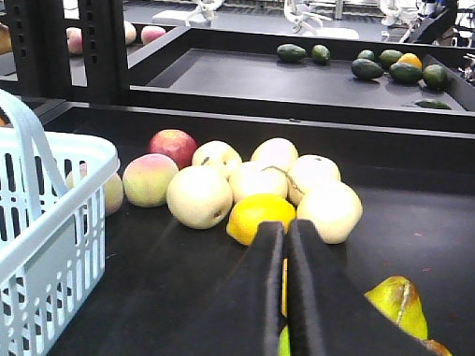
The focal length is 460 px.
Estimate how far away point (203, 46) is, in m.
1.609
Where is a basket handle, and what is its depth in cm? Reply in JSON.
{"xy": [26, 123], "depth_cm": 33.3}
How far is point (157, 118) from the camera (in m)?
0.828
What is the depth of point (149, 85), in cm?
118.1
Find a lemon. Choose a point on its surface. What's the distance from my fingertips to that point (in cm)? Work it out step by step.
Where the fingertips would meet: pixel (283, 255), depth ~ 12.0 cm
Lemon: pixel (259, 207), depth ~ 57.5 cm
Ahead = object depth - fingertip depth = 57.5 - 12.0 = 45.5 cm
Right of the fingertips ~ -2.9 cm
Down from the fingertips ~ 5.5 cm
Total distance = sqrt(ahead**2 + right**2 + down**2) = sqrt(45.5**2 + (-2.9)**2 + 5.5**2) = 45.9 cm
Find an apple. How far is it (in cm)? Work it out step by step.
Location: (198, 192)
Opposite edges: (177, 174), (222, 219)
Size in the image = sqrt((222 - 177)**2 + (219 - 174)**2) = 64 px
Actual size ~ 8.4 cm
Distance from the camera = focal length * actual size / size in the image = 460 * 8.4 / 64 = 60.4 cm
